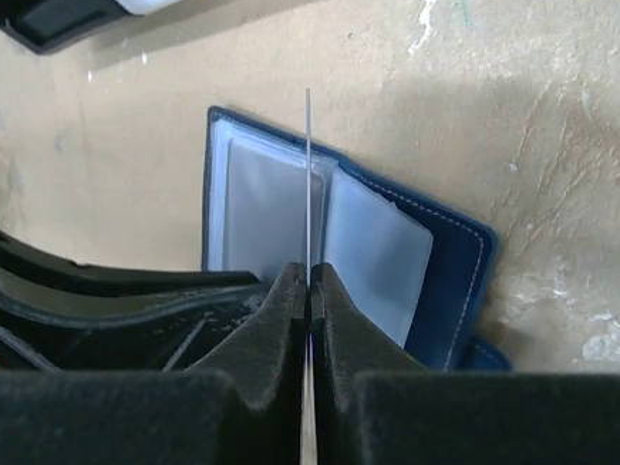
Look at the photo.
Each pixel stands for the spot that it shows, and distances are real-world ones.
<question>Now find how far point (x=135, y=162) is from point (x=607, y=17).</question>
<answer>Approximately 27.6 cm.</answer>
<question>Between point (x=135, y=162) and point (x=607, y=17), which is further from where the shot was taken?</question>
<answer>Point (x=135, y=162).</answer>
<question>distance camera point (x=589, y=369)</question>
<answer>Approximately 17.7 cm.</answer>
